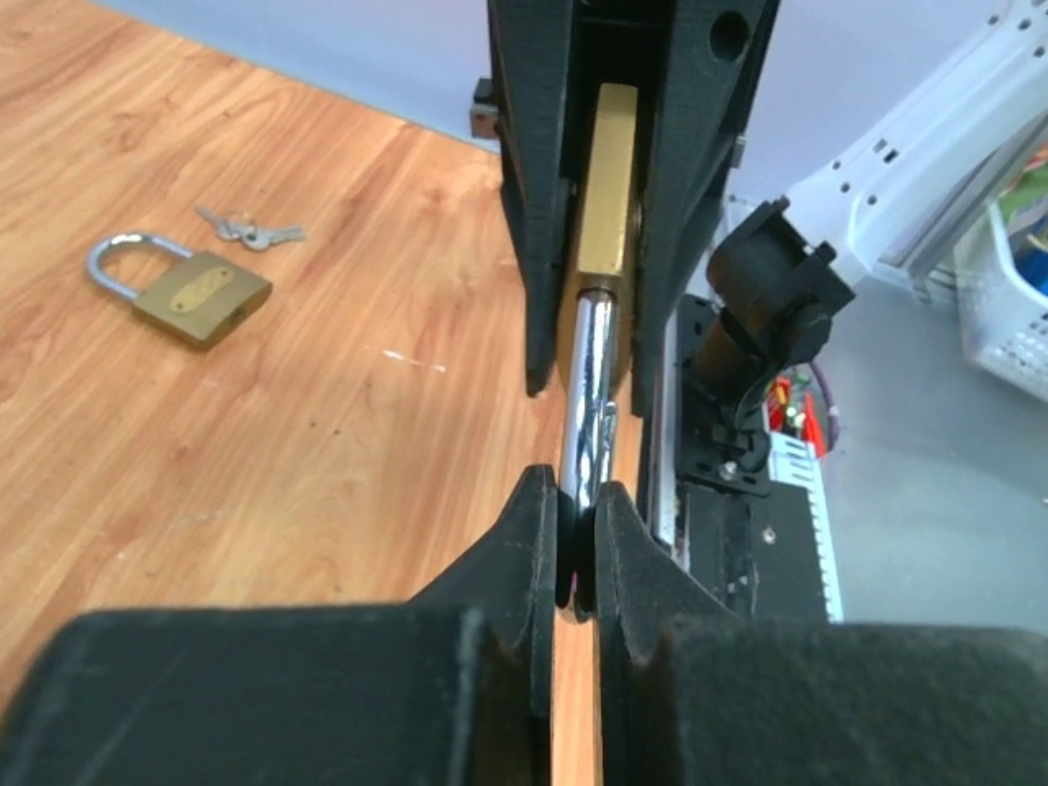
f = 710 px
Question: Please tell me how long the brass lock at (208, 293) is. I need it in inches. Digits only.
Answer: 4.2

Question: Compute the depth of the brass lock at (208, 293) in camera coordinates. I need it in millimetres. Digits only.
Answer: 434

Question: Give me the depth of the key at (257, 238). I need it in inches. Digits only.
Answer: 19.5

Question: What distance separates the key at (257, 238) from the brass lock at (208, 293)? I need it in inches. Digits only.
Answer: 3.1

